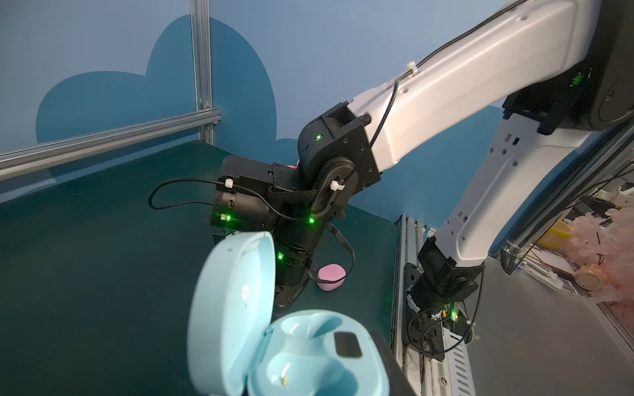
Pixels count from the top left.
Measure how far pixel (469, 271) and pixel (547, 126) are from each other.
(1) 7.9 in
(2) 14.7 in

(1)

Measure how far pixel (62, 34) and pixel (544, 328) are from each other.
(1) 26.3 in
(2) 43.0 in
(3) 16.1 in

(2)

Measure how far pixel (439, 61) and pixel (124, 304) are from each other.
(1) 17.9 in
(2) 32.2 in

(1)

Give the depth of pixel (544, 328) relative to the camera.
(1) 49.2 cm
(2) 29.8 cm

(1)

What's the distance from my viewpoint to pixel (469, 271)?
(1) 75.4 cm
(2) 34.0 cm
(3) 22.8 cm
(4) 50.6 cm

(2)

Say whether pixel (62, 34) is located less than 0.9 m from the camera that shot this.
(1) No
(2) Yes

(2)

